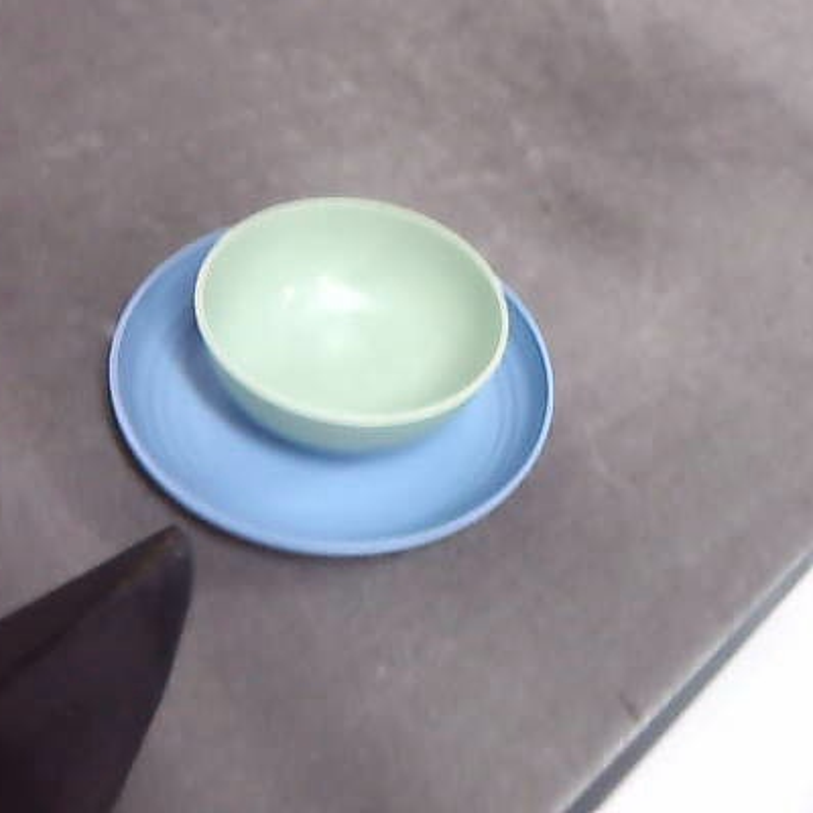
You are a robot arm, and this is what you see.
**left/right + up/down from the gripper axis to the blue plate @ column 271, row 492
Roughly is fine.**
12 centimetres left; 13 centimetres down

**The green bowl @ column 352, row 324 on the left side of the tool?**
yes

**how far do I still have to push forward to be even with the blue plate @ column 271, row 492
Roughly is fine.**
24 centimetres

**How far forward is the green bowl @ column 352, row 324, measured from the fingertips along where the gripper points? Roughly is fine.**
33 centimetres

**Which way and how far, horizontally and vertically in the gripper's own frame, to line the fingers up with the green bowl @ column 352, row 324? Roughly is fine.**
9 centimetres left; 9 centimetres down

